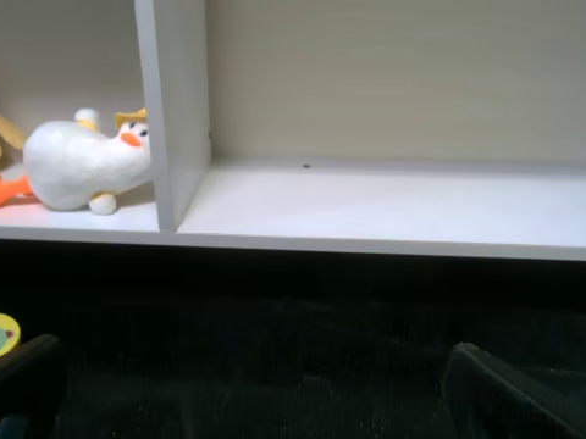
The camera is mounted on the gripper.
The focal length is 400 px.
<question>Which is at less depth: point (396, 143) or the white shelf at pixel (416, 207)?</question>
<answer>the white shelf at pixel (416, 207)</answer>
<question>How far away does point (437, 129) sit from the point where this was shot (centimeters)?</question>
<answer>The depth is 44.8 cm.</answer>
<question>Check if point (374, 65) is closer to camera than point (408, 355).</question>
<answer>Nope.</answer>
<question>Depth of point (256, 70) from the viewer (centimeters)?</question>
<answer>Roughly 41.7 cm from the viewpoint.</answer>
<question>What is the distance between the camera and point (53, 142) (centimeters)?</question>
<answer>Roughly 30.4 cm from the viewpoint.</answer>
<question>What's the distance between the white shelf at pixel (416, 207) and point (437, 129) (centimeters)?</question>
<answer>Straight line: 12.9 cm.</answer>
